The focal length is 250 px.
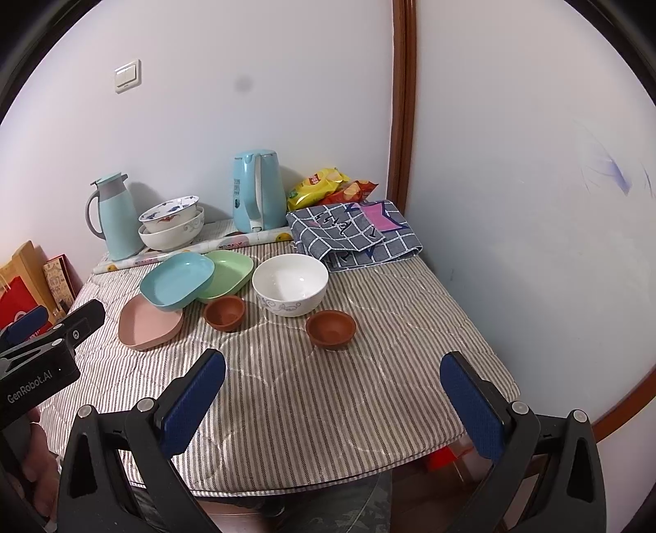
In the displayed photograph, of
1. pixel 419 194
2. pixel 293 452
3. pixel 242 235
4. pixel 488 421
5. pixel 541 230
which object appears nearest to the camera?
pixel 488 421

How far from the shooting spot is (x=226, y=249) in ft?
1.857

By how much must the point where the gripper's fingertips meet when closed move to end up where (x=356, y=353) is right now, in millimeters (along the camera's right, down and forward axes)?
(32, 72, 227)

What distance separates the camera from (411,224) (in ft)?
2.562

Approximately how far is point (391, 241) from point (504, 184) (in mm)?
283

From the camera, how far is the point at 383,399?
0.975ft

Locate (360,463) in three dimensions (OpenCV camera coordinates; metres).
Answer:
(0.032, 0.211, 0.232)

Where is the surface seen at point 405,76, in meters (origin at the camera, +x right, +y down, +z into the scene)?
(0.214, -0.598, 0.544)

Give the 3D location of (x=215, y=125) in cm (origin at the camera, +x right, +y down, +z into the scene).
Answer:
(-32.7, -42.6, 54.8)

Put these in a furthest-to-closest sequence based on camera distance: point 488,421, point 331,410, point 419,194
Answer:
point 419,194, point 331,410, point 488,421

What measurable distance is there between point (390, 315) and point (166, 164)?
71.7 cm

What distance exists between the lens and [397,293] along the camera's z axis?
46.2 cm

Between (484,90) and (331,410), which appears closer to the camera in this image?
(331,410)

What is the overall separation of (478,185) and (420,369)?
0.404 meters

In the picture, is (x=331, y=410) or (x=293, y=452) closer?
(x=293, y=452)

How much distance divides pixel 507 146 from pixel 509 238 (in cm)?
18.3

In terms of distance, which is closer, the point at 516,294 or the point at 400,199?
the point at 516,294

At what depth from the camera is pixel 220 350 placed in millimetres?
348

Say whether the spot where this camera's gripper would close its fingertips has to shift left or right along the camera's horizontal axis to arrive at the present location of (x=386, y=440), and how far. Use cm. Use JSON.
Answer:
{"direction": "right", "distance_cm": 6.3}

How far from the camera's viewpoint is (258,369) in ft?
1.075

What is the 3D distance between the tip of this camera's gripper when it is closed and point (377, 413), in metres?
0.210

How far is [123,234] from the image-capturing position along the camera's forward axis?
20.00 inches

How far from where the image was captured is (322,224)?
22.04 inches

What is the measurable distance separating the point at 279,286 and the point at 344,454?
294mm

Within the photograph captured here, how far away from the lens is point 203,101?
0.496 m

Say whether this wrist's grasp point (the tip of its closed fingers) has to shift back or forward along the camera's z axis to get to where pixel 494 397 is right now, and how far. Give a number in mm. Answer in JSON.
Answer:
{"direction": "back", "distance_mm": 60}

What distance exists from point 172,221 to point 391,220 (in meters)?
0.532
